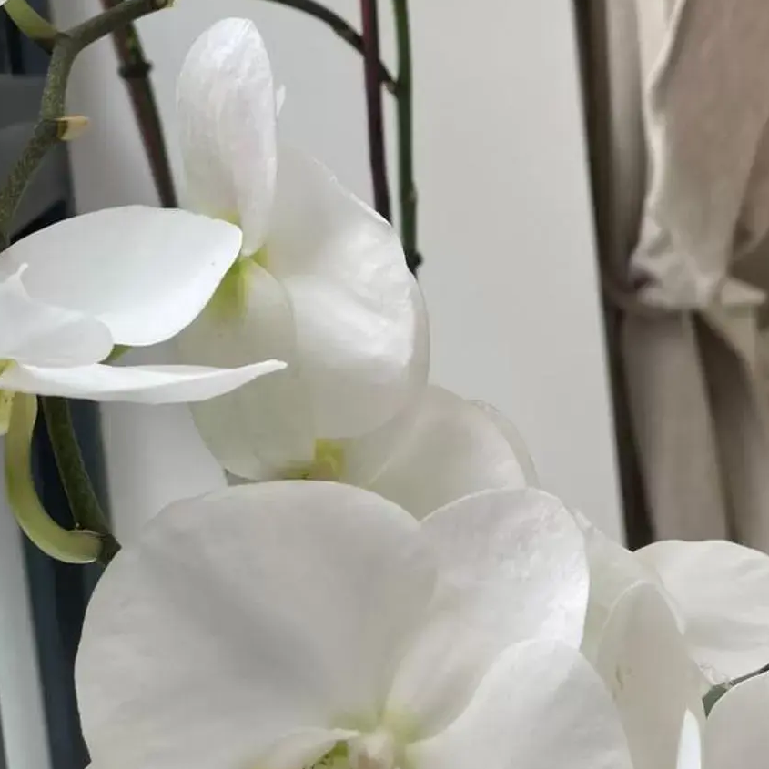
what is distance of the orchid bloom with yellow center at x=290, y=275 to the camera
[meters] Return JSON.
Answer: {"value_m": 0.334}
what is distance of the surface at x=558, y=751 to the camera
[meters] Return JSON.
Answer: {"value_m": 0.308}
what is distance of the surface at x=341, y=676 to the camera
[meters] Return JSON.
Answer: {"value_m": 0.324}
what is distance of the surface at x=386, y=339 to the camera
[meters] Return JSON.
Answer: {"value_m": 0.328}
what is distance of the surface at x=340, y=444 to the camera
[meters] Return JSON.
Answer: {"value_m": 0.339}
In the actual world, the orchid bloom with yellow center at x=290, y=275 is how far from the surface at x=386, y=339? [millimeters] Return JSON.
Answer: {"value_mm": 22}
